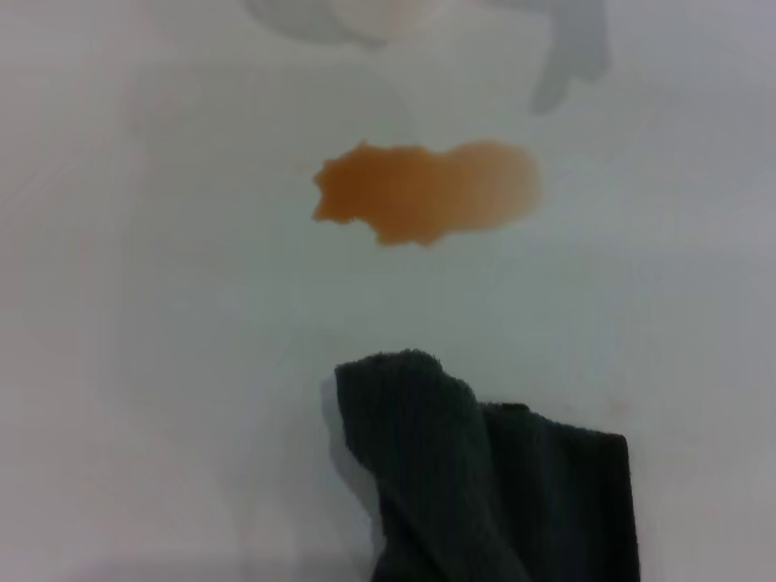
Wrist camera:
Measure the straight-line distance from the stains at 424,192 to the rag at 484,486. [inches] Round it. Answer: 4 inches.
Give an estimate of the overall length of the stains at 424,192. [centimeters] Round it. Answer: 8 centimeters.
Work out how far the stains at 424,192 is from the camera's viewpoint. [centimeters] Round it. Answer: 26 centimeters.
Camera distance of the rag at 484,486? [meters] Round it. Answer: 0.20 meters.
